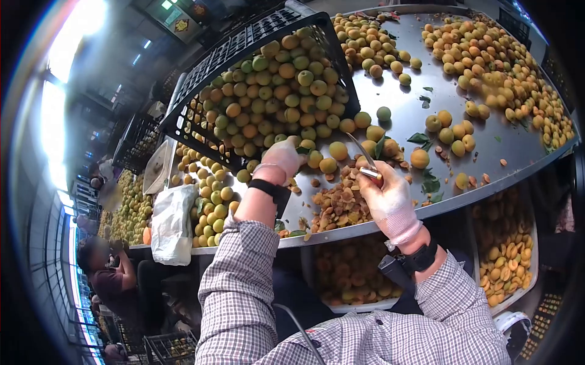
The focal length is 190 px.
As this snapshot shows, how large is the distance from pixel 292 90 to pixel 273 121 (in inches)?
4.37

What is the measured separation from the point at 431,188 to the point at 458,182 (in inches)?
3.33

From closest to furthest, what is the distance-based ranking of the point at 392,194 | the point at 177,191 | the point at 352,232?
the point at 392,194 < the point at 352,232 < the point at 177,191

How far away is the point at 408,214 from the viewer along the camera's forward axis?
23.6cm

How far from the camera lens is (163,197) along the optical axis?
2.006ft

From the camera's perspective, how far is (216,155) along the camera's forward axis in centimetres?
55.5

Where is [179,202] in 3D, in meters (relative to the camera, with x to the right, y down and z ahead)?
(-0.454, 0.051, 0.597)

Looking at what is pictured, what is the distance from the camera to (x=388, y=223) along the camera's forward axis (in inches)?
9.76

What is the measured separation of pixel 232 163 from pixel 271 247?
1.313 ft

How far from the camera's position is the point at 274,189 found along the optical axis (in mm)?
341

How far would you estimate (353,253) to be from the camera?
552 mm

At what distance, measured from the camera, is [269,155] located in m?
0.385

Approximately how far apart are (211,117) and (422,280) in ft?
2.307

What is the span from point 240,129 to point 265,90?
142mm

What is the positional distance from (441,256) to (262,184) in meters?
0.332

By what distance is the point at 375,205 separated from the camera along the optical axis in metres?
0.259

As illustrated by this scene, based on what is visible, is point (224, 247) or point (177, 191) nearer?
point (224, 247)

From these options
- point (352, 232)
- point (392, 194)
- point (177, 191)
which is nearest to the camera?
point (392, 194)

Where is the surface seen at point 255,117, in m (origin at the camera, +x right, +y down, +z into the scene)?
(-0.143, -0.227, 0.551)

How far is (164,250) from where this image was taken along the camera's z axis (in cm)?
51.6

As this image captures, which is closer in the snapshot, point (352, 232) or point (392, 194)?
point (392, 194)

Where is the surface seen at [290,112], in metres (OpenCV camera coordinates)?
(-0.028, -0.215, 0.496)
